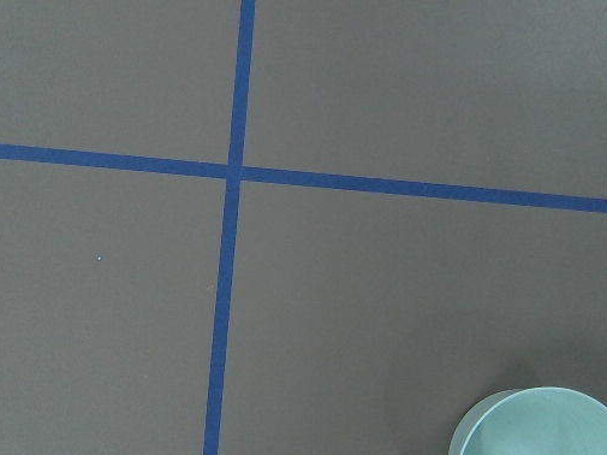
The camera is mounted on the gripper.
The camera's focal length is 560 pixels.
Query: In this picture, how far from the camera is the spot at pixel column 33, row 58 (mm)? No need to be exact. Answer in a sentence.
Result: The range from the camera to the spot at pixel column 33, row 58 is 382 mm.
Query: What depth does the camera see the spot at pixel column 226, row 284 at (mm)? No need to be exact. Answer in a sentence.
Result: From where the picture was taken, the spot at pixel column 226, row 284 is about 383 mm away.
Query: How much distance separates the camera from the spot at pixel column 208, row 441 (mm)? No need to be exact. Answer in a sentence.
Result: The scene depth at the spot at pixel column 208, row 441 is 374 mm.
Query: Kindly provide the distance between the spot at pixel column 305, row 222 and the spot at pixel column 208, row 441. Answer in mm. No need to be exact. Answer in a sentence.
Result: Measured in 3D, the distance from the spot at pixel column 305, row 222 to the spot at pixel column 208, row 441 is 165 mm.
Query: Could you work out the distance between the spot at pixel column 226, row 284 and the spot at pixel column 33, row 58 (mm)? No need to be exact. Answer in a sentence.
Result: The distance separating the spot at pixel column 226, row 284 and the spot at pixel column 33, row 58 is roughly 205 mm.
